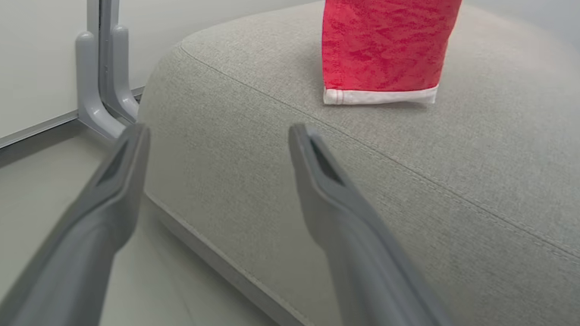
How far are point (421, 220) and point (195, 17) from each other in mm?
727

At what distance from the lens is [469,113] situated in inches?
15.53

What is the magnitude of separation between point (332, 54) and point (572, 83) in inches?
15.31

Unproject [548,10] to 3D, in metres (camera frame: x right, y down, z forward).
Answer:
(0.779, -0.462, 1.163)

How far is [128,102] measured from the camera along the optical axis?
2.447ft

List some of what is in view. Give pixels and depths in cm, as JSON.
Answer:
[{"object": "seat", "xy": [427, 187], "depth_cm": 33.4}]

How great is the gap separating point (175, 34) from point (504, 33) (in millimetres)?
672

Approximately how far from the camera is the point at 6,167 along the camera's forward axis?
62.1 cm

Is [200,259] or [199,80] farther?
[200,259]

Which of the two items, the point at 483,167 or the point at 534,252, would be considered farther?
the point at 483,167

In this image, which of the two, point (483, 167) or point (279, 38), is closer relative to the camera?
point (483, 167)

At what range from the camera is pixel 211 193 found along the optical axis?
439 millimetres

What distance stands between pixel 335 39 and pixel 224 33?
155mm

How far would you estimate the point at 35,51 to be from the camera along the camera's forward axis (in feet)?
1.763

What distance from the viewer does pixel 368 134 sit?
14.01 inches

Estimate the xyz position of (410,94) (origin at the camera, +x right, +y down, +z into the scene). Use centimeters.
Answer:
(11.9, -6.9, 38.2)

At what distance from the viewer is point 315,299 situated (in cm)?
41.8

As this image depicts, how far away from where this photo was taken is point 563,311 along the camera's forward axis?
30.7 centimetres
